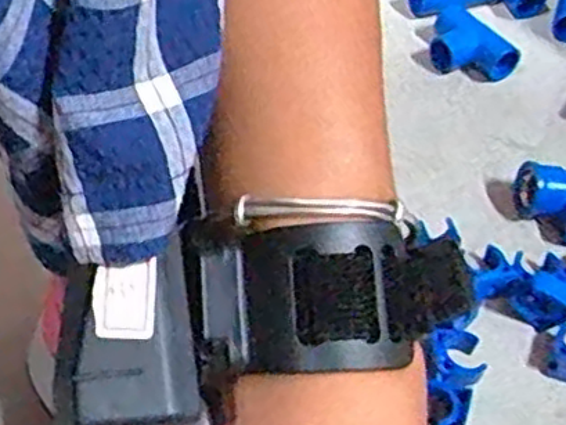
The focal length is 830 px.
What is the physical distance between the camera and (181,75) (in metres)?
0.20

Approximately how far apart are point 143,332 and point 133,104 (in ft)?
0.18

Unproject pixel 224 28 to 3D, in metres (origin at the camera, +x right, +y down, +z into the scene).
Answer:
(-0.015, -0.048, 0.212)

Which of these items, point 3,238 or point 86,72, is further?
point 3,238

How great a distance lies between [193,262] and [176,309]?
0.044ft

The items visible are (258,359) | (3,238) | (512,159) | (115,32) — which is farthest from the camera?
(512,159)

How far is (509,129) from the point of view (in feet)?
1.88

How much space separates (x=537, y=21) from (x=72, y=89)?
1.734ft

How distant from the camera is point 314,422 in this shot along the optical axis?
198 millimetres

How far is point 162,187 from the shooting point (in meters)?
0.20

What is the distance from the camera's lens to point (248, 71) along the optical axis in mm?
214

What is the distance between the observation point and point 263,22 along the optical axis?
215 millimetres

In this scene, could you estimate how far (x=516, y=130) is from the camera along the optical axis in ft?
1.87

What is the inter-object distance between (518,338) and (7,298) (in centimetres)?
27.7

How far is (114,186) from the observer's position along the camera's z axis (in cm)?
19.3

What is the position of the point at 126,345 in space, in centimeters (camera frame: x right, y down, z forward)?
(-3.7, 3.2, 19.6)

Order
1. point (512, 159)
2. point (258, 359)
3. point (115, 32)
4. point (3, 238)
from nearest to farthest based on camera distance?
point (115, 32) → point (258, 359) → point (3, 238) → point (512, 159)

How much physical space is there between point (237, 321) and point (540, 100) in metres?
0.43

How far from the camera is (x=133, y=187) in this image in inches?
7.60

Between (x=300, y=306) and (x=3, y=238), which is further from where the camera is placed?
(x=3, y=238)

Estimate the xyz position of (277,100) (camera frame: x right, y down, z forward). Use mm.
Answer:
(-2, -29, 215)

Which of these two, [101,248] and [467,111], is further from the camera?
[467,111]

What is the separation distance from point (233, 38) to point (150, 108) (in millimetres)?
33
